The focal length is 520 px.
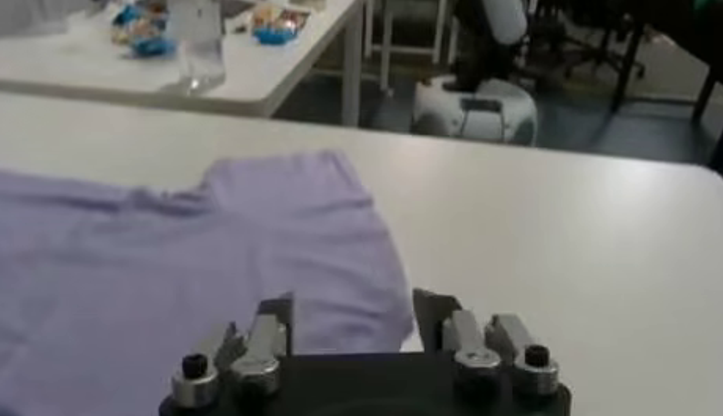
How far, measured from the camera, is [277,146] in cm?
63.0

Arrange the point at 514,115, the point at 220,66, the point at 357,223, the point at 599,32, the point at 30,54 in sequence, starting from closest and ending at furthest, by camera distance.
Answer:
the point at 357,223 < the point at 220,66 < the point at 30,54 < the point at 514,115 < the point at 599,32

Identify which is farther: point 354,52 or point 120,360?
point 354,52

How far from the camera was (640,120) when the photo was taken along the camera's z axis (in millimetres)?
2928

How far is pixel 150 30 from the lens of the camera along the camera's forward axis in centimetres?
102.0

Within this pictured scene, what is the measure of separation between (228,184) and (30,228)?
183mm

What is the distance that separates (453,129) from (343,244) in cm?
187.1

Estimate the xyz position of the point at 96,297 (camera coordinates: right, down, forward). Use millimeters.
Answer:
(-203, 69, 396)

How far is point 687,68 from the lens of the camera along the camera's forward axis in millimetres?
3502

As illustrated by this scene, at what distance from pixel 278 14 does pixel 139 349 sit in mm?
992

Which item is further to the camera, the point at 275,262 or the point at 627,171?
the point at 627,171

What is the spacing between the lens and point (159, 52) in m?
0.945

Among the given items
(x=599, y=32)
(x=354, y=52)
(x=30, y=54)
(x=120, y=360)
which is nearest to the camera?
(x=120, y=360)

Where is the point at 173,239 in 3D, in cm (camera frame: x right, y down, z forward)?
(-16.8, 2.8, 46.6)

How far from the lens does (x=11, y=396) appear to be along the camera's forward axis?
318mm

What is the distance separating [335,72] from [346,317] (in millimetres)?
3240

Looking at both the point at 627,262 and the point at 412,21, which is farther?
the point at 412,21

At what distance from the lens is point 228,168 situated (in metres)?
0.576

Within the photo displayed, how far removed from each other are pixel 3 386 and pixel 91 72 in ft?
2.112

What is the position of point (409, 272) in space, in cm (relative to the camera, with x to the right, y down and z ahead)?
(4.1, 5.5, 43.9)

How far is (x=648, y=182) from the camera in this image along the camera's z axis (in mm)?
590

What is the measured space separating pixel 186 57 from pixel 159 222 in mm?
373

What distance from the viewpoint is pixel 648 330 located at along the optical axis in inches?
15.24
